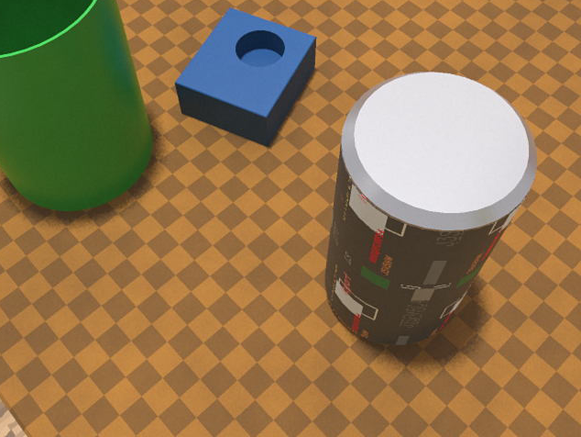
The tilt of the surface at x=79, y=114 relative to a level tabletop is 89°.
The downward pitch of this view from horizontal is 61°.
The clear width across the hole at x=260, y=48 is 2.8 cm.
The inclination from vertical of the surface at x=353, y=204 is 0°.
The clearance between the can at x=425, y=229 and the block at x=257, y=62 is 7.2 cm.
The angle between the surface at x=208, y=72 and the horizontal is 0°.
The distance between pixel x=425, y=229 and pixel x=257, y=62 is 20.8 cm.
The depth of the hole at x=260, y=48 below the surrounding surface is 1.5 cm.
